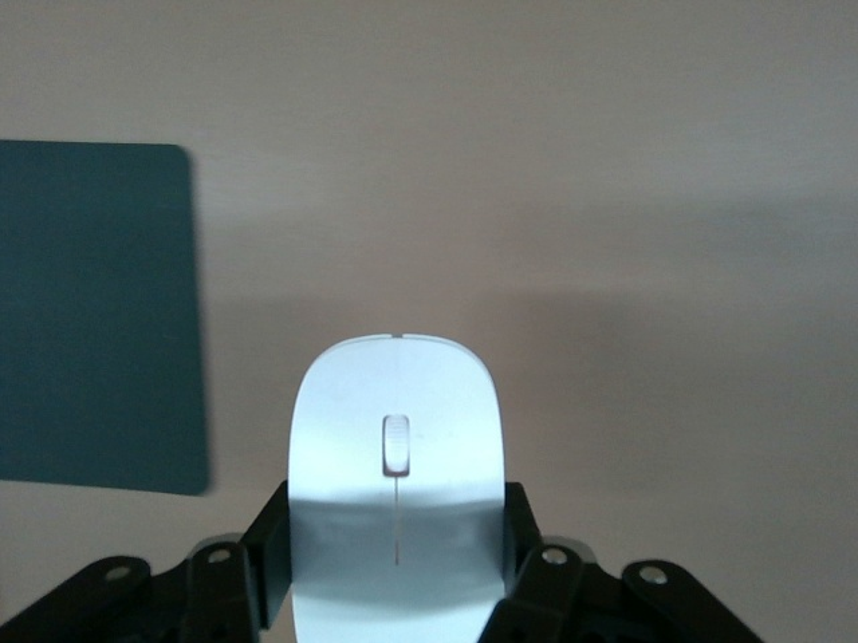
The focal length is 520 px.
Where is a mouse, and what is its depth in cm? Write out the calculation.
Pixel: (398, 469)
Edges: (288, 489), (503, 487)
Span in pixels = sqrt((503 - 288)^2 + (489 - 487)^2) = 215 px
Physical span: about 5.6 cm
Depth = focal length * physical span / span in pixels = 520 * 5.6 / 215 = 13.5 cm
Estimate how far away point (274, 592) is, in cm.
12.8
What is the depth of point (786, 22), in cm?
24.5
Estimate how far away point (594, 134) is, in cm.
26.2
